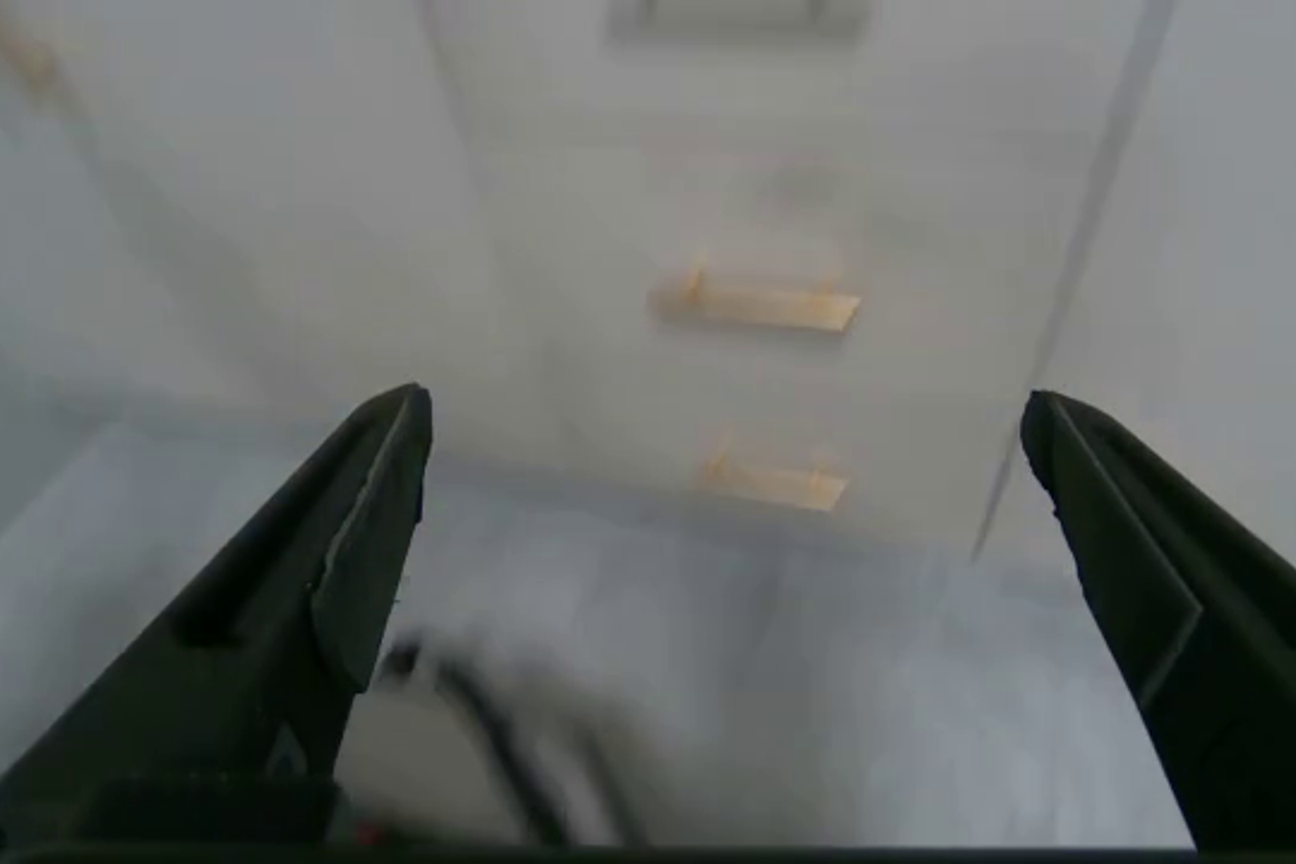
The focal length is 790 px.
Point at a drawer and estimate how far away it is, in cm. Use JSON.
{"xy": [954, 68], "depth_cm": 43.3}
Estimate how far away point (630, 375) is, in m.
0.757
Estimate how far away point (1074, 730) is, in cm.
72.8
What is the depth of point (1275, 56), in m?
0.386
